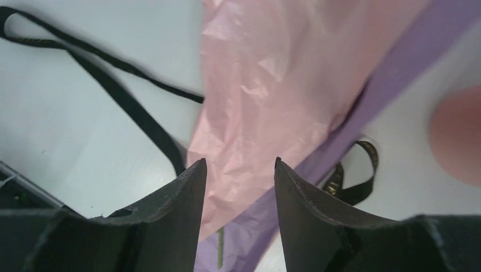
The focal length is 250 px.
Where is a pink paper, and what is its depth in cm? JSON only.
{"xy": [266, 85], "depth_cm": 30.3}
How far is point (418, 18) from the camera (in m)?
0.308
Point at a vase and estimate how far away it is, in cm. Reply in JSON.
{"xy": [456, 136], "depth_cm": 26.5}
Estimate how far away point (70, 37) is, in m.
0.351
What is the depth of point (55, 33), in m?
0.352
